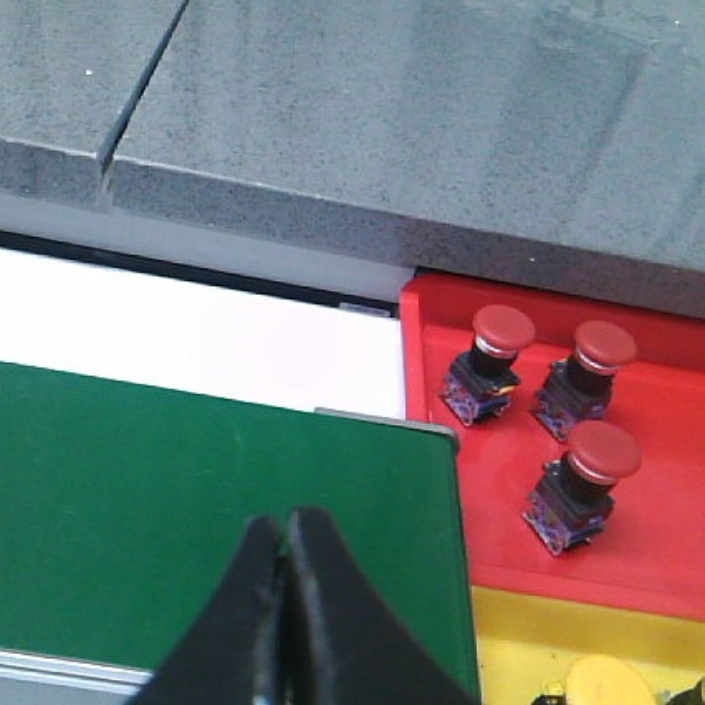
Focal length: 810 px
From the wrist cam's viewpoint, getting the tool on the yellow tray located at x=528, y=637 means going down.
To reach the red button located at x=603, y=449, the hand has to go right.
With respect to the gripper tips, the lateral displacement of the yellow tray located at x=528, y=637 is 12 cm right.
Relative to where the gripper currently aims, the yellow button located at x=609, y=704 lies 13 cm right and 17 cm down.
The forward distance from the fingertips along the gripper's pointing direction to the red button located at x=603, y=449 is 29 cm.
